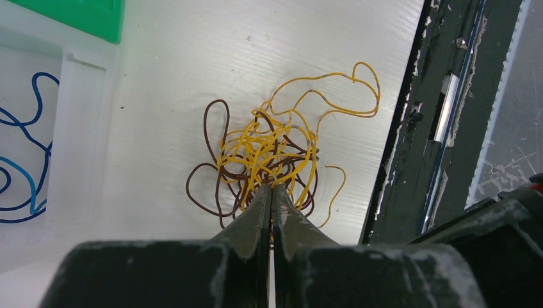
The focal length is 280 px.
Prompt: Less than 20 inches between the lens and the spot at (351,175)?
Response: yes

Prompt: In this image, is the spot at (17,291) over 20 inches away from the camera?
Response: no

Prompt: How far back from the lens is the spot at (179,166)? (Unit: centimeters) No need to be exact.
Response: 21 centimeters, roughly.

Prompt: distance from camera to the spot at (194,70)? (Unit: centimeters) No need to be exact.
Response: Somewhere near 20 centimeters.

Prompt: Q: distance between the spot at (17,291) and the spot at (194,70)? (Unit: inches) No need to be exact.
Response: That's roughly 8 inches.

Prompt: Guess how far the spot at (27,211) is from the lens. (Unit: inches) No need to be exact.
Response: Maybe 6 inches.

